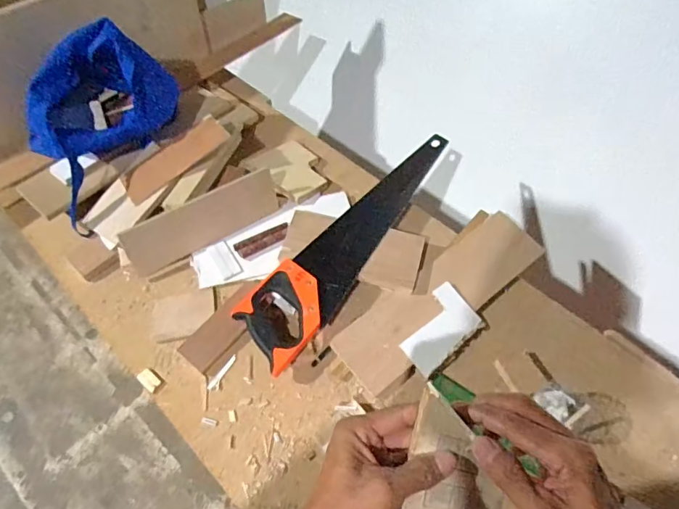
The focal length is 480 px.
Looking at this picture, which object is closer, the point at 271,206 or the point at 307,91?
the point at 271,206

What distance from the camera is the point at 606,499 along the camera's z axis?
0.303 m

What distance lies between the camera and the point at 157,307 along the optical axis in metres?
0.741

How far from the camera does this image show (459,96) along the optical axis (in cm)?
113.7

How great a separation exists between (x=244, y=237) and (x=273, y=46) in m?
0.814

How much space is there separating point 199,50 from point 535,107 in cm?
74.2

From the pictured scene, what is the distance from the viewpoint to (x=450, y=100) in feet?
3.781

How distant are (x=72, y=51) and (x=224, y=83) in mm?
329

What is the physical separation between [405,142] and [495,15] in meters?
0.364

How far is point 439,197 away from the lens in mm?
1228

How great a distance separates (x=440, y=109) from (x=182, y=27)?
0.618 m

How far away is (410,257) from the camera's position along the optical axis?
2.509ft

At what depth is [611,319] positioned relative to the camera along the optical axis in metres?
1.043

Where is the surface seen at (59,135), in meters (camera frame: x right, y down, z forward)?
(-0.453, -0.192, 0.770)

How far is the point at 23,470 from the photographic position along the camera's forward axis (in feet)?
4.565

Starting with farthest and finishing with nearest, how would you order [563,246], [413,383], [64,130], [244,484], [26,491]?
[26,491], [563,246], [64,130], [413,383], [244,484]

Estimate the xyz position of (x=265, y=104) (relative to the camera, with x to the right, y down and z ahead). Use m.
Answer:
(-0.160, -0.323, 1.024)

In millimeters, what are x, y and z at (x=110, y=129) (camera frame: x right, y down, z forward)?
(-384, -210, 798)

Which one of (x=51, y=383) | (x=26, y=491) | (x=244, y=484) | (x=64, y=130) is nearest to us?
(x=244, y=484)

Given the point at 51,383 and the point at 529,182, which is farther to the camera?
the point at 51,383

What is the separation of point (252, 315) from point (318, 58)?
2.971 ft

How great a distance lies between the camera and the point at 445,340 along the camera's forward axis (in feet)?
2.303
